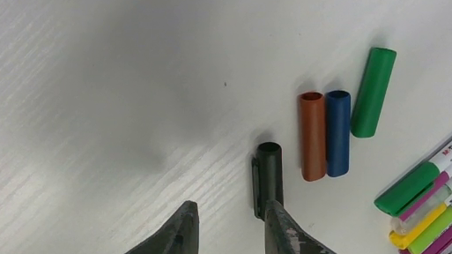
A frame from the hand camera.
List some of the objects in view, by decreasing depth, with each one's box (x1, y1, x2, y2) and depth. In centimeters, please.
green marker cap: [374, 162, 441, 216], 22.5 cm
green marker cap: [351, 48, 396, 138], 18.1 cm
black marker cap: [251, 142, 284, 220], 16.9 cm
brown marker cap: [299, 92, 327, 182], 16.4 cm

